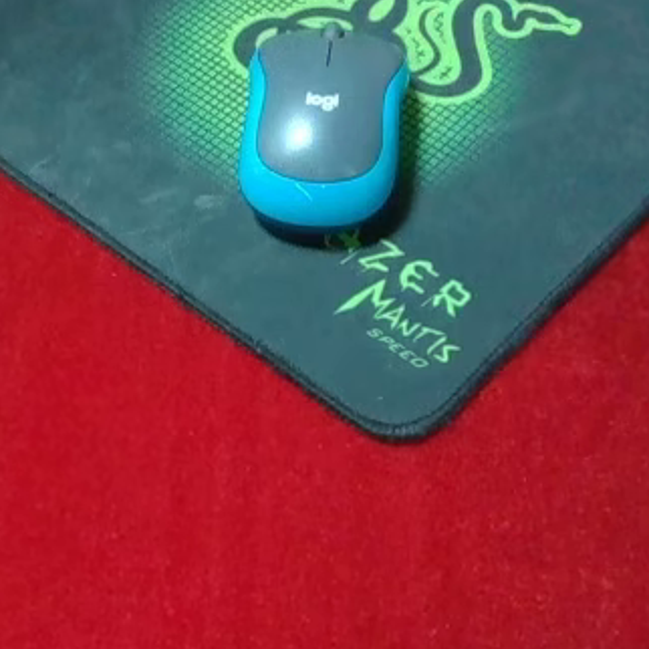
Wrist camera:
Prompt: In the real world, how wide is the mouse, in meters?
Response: 0.055 m

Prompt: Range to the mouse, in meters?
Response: 0.417 m

